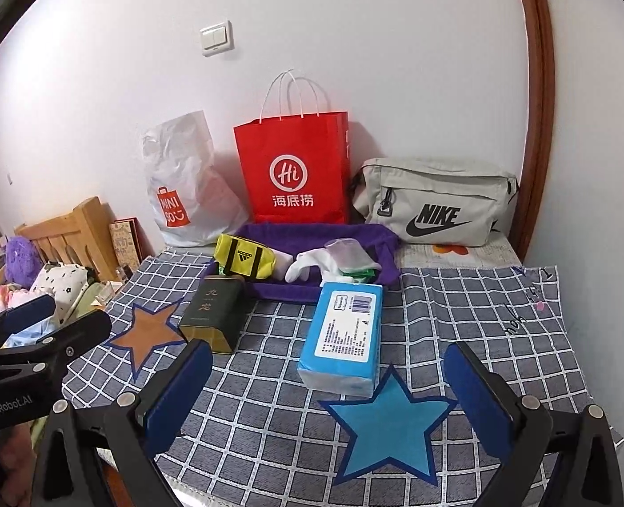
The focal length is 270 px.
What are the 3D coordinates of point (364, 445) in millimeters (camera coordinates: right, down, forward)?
(57, 218, 253)

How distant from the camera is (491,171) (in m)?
0.483

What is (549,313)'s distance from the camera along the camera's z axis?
347 mm

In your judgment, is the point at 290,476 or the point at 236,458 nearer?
the point at 290,476

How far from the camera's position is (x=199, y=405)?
0.312 meters

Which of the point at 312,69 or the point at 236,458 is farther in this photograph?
the point at 312,69

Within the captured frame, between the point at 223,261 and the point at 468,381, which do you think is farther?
the point at 223,261

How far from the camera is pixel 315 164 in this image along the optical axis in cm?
55.1

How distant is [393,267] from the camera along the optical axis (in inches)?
18.57

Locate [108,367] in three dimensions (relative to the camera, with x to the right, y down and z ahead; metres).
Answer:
(-0.370, 0.198, 0.360)

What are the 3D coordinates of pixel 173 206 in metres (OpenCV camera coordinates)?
(-0.323, -0.110, 0.572)

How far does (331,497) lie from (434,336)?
25.8 centimetres

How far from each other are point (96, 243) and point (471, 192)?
1.244 meters

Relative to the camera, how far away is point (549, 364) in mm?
268

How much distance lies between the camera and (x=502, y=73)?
0.436 metres

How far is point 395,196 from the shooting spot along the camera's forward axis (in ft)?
1.803

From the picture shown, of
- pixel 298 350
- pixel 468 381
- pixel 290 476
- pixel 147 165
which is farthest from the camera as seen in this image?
pixel 147 165

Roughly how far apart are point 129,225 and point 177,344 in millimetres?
696

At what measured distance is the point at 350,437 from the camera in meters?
0.265

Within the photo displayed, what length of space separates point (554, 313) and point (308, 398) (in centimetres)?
45.2

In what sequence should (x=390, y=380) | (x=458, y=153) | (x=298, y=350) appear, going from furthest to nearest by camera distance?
(x=458, y=153) → (x=298, y=350) → (x=390, y=380)

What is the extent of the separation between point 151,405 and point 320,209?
56.6 centimetres

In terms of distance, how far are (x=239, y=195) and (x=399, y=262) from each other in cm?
46.6
